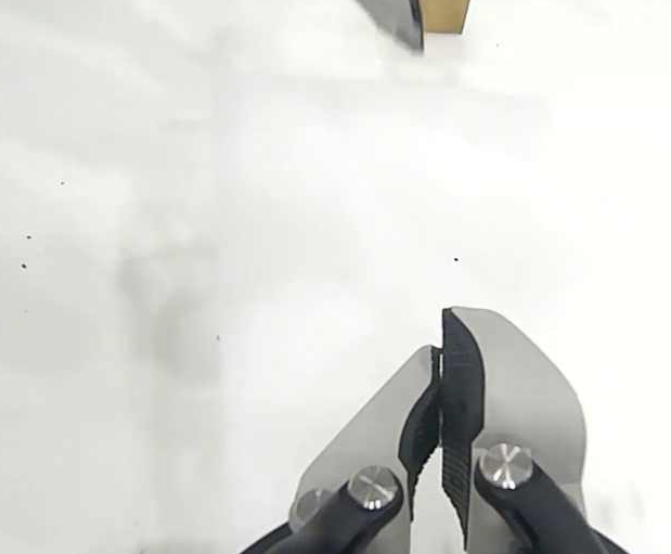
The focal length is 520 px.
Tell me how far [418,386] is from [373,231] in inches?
4.78

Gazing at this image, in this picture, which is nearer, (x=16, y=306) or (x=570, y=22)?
(x=16, y=306)

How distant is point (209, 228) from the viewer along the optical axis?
0.729ft

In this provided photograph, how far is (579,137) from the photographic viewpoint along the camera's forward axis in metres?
0.243

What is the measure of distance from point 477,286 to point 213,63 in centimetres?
16.4

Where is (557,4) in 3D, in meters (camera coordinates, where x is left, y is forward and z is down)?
(-0.124, 0.286, -0.153)

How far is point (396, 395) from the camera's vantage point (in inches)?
4.08

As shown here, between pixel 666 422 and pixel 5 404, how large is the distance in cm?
24.8

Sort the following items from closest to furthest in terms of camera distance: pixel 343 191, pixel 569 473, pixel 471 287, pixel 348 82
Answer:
pixel 569 473 < pixel 471 287 < pixel 343 191 < pixel 348 82

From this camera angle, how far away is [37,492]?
0.585ft

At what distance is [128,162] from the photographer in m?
0.238

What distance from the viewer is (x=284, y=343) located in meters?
0.199

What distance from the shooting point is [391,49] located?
0.267 m

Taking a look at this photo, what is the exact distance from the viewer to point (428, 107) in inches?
9.86

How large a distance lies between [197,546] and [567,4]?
0.323 meters

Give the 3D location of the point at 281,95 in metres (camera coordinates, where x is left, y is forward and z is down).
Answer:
(0.023, 0.253, -0.084)

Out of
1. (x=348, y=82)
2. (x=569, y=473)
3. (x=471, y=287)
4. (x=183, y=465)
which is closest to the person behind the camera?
(x=569, y=473)

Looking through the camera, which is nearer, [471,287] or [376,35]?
[471,287]

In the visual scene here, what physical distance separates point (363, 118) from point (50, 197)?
0.138 m

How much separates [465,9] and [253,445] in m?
0.228

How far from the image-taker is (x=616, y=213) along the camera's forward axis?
223mm

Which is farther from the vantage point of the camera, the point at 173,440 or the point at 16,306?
the point at 16,306

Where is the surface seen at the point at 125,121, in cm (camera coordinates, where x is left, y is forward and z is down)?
(9.1, 24.8, -6.8)
